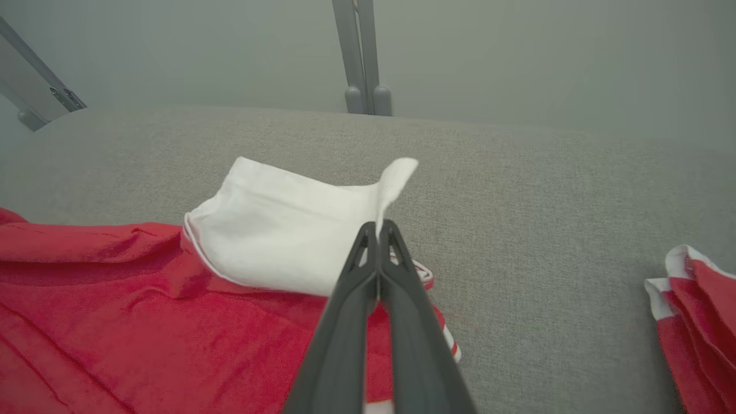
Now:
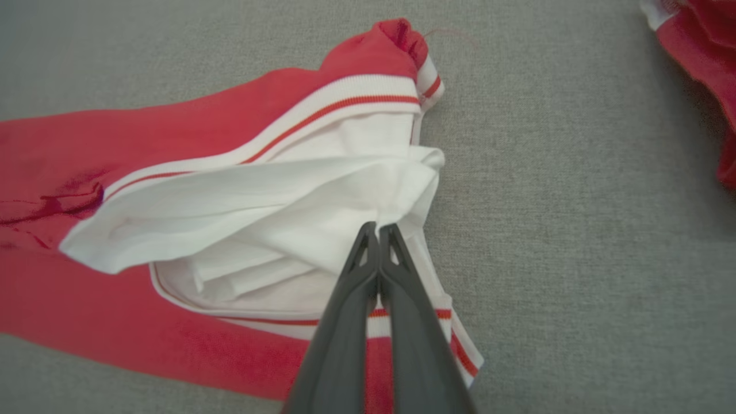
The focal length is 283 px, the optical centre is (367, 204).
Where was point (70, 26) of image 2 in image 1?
[141, 153]
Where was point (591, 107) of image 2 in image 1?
[594, 394]
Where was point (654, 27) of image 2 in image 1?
[656, 317]
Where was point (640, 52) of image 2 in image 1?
[642, 335]
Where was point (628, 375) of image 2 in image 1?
out of view
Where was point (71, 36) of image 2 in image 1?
[140, 166]
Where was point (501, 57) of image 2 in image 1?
[518, 316]
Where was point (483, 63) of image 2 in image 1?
[501, 320]
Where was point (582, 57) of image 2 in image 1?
[590, 332]
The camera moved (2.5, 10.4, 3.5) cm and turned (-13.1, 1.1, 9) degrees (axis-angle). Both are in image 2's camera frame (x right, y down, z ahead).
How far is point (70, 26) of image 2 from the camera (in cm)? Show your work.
Match in image 1: (141, 153)
Lens distortion: too large to triangulate
Estimated depth ≈ 29.5 cm
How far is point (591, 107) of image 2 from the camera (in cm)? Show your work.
Match in image 1: (594, 394)
Lens distortion: too large to triangulate
Estimated depth ≈ 14.8 cm
